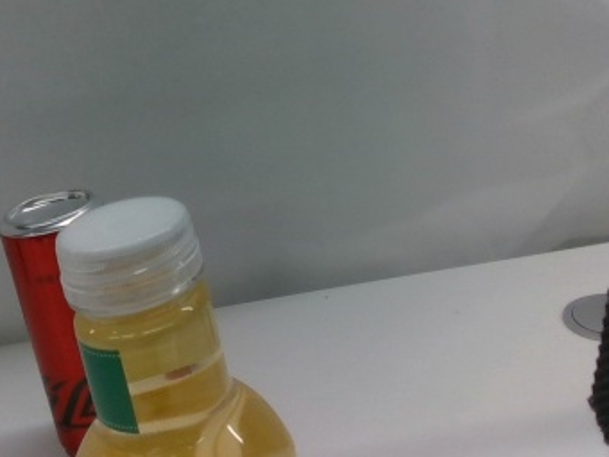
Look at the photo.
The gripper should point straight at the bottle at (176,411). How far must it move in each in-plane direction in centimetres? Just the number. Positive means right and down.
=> -2.2, +7.3
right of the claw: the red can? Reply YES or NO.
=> NO.
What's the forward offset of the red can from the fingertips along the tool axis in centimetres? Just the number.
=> 29.6
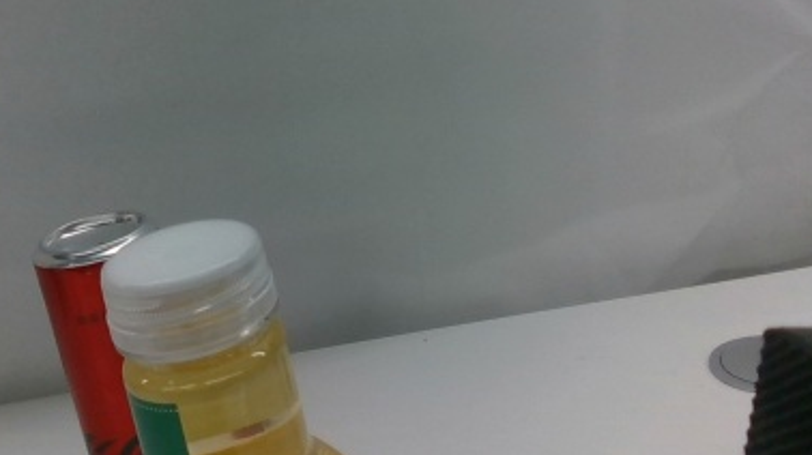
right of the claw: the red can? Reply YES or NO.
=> NO.
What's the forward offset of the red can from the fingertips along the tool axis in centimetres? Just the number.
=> 28.6
